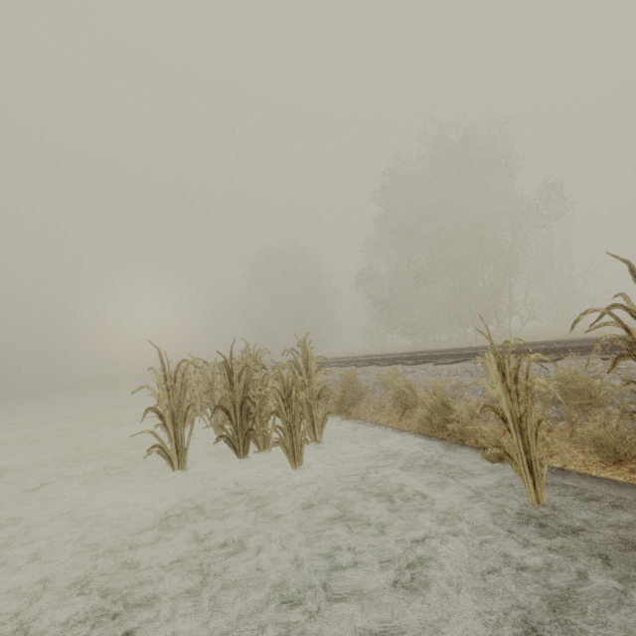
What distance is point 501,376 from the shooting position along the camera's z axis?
2627 mm

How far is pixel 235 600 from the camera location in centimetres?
212

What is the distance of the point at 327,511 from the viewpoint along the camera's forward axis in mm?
3086

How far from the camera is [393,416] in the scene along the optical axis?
5.44m

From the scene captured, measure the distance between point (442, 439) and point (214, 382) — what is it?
14.4ft

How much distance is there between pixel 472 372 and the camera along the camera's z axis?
5.83 m

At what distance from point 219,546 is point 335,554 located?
1061 millimetres

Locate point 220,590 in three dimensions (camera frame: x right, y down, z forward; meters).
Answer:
(-0.69, 1.92, 2.24)

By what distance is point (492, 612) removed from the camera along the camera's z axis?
1.75 meters

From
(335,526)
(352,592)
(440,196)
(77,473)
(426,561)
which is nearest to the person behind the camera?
(352,592)

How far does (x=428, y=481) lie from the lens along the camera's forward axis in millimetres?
3309

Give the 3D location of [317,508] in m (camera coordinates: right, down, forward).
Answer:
(0.00, 1.89, 3.16)

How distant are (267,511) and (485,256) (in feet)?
59.4

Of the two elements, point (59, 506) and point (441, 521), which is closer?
point (441, 521)

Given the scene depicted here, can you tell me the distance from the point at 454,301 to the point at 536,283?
10629mm

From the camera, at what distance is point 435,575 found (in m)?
2.06

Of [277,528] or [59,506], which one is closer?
[277,528]

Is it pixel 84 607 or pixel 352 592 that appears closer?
pixel 352 592

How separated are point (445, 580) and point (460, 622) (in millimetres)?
292

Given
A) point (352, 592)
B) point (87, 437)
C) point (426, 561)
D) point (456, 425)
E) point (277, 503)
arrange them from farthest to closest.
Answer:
point (87, 437) > point (456, 425) > point (277, 503) > point (426, 561) > point (352, 592)

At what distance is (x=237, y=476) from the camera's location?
4395 mm
